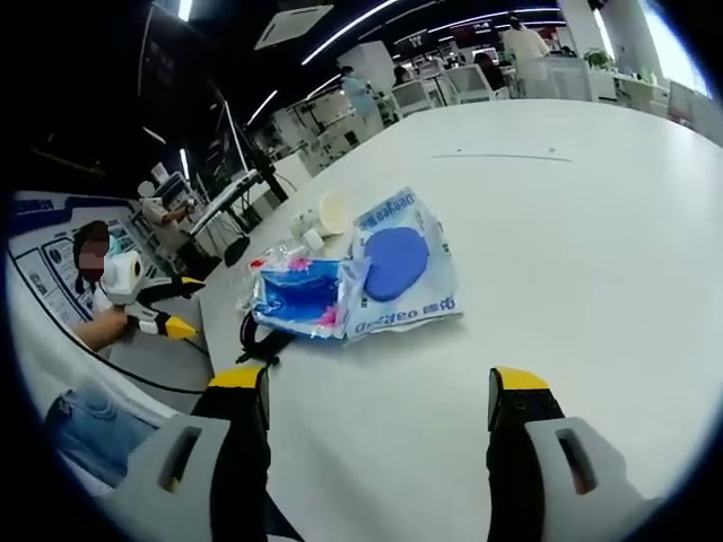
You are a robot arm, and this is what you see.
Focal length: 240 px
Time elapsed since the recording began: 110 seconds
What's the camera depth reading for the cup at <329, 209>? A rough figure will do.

approx. 36 cm

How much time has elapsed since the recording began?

The elapsed time is 110 seconds.

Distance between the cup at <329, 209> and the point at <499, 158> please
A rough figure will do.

approx. 31 cm

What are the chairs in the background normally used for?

They are normally used for sitting on.

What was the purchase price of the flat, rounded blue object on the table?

The photo cannot show that.

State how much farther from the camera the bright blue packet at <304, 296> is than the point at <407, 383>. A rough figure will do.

approx. 8 cm

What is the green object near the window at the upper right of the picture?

It is a leafy plant.

